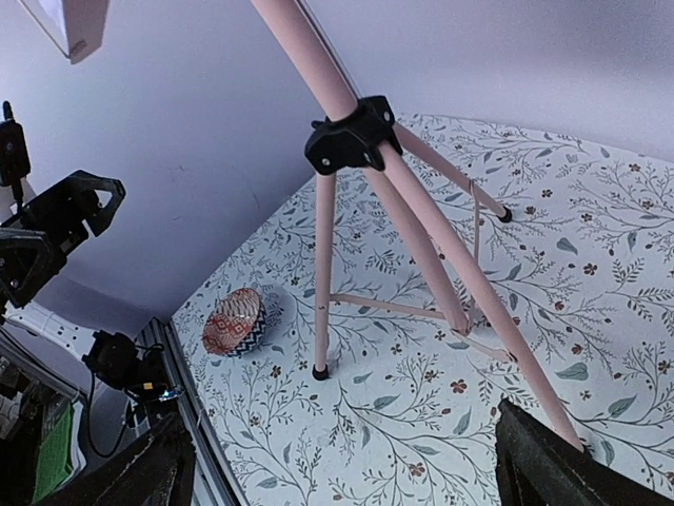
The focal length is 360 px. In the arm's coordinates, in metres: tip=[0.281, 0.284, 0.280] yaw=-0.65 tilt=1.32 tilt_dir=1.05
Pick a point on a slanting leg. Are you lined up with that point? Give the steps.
Slanting leg: pixel (503, 215)
Where the gripper would land, going straight down: (483, 504)
Gap right in the image ≈ 0.119 m
Gap up in the image ≈ 0.323 m
Image right, in the arm's axes = (cos(yaw), sin(yaw)) = (cos(-0.65), sin(-0.65)) = (0.796, -0.605)
Image up, in the arm's axes = (-sin(yaw), cos(yaw)) = (0.605, 0.796)
Move = gap right × image right + gap up × image up = 0.119 × (0.796, -0.605) + 0.323 × (0.605, 0.796) = (0.290, 0.185) m
Target = tip + move = (0.281, 0.284) + (0.290, 0.185) = (0.571, 0.469) m
Length of the move = √(0.290² + 0.185²) = 0.344 m
Lined up (within 0.02 m)? 0.344 ≥ 0.02, so no
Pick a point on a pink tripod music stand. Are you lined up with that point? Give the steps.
Pink tripod music stand: pixel (335, 100)
Where the gripper would land, going straight down: (483, 504)
Gap right in the image ≈ 0.019 m, after correcting for the viewing angle (in raw pixels, the point is left of the landing spot)
Gap up in the image ≈ 0.155 m
Image right, in the arm's axes = (cos(yaw), sin(yaw)) = (cos(-0.65), sin(-0.65)) = (0.796, -0.605)
Image up, in the arm's axes = (-sin(yaw), cos(yaw)) = (0.605, 0.796)
Move = gap right × image right + gap up × image up = 0.019 × (0.796, -0.605) + 0.155 × (0.605, 0.796) = (0.109, 0.112) m
Target = tip + move = (0.281, 0.284) + (0.109, 0.112) = (0.390, 0.396) m
Length of the move = √(0.109² + 0.112²) = 0.156 m
Lined up (within 0.02 m)? 0.156 ≥ 0.02, so no
